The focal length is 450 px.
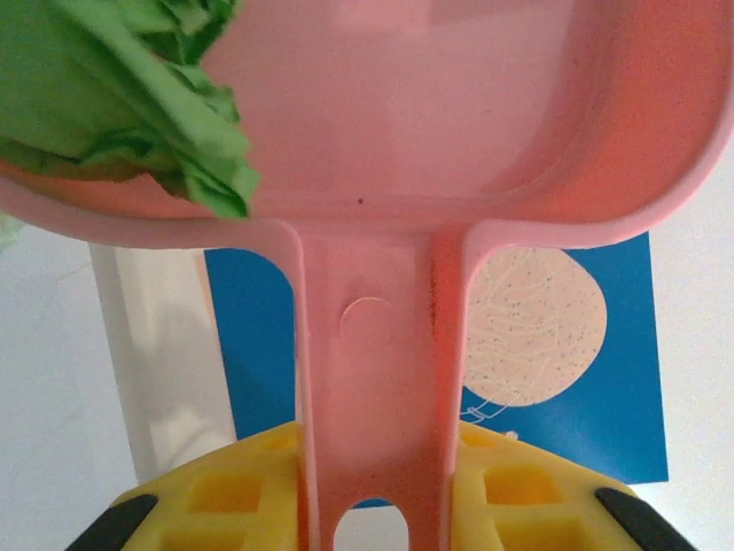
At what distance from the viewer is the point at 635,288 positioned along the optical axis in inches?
23.99

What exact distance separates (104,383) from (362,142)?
2.098 feet

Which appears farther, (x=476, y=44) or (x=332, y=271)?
(x=476, y=44)

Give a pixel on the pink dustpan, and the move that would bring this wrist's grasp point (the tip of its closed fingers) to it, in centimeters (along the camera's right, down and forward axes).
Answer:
[459,127], offset (1.9, -6.8, 0.9)

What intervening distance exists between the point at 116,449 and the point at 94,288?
0.220 m

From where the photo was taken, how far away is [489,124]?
0.341ft

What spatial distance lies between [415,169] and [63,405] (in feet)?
1.951

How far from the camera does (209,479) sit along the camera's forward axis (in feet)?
0.241

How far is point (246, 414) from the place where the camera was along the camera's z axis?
0.687 metres

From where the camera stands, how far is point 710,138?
8.1cm

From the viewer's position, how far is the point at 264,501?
2.57 inches

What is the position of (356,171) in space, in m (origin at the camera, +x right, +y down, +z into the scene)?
(-0.003, -0.023, 0.099)

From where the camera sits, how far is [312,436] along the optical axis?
2.80 inches

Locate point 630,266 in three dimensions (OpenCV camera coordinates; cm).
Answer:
(35.6, -1.1, 60.7)

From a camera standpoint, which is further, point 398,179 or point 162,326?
point 162,326

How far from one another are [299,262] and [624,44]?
9.4 cm

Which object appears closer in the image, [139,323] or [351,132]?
[351,132]

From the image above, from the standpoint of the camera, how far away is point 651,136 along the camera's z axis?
0.093m
